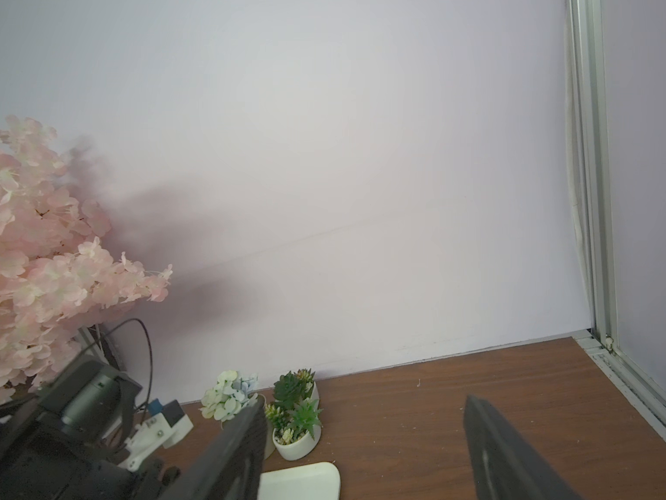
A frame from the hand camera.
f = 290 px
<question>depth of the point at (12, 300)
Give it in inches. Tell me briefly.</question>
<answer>Close to 17.9 inches.</answer>
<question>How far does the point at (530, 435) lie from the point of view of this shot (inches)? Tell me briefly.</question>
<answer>14.8 inches or so.</answer>
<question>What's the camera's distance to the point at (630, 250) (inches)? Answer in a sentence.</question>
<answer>The camera is 16.0 inches from the point at (630, 250).</answer>
